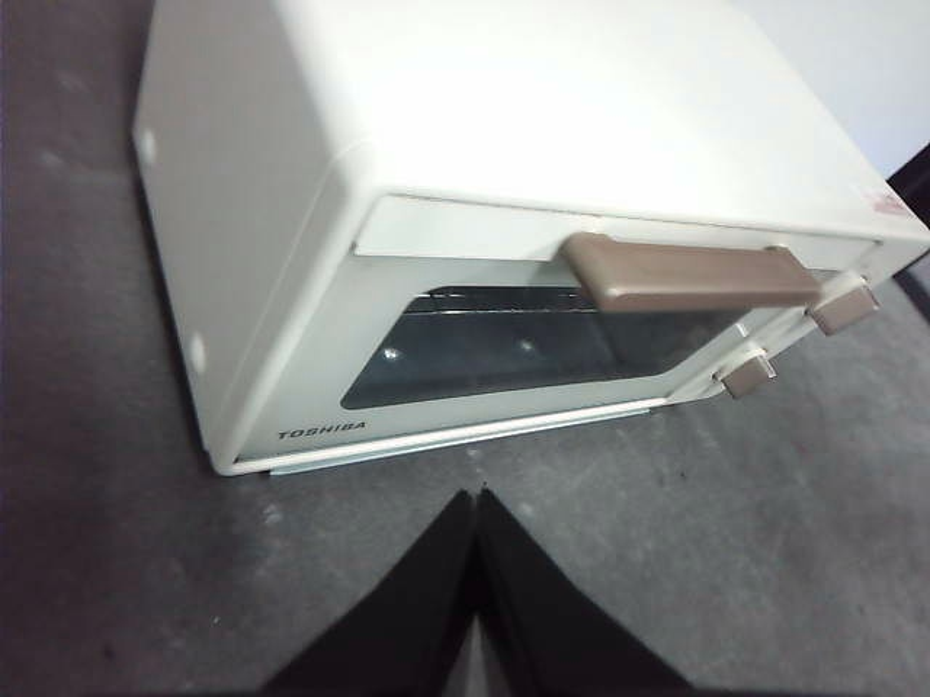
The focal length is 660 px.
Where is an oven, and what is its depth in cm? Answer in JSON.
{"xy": [480, 129], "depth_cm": 19.3}
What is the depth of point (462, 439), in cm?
36.7
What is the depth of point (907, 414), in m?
0.710
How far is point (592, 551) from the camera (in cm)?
39.4
